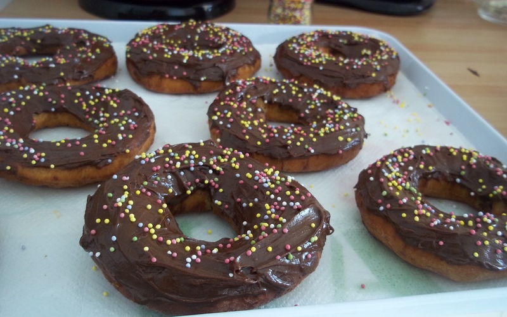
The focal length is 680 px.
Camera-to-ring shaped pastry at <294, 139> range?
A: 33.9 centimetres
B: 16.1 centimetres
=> A
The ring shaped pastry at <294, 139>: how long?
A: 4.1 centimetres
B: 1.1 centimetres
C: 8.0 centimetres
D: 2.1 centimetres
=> C
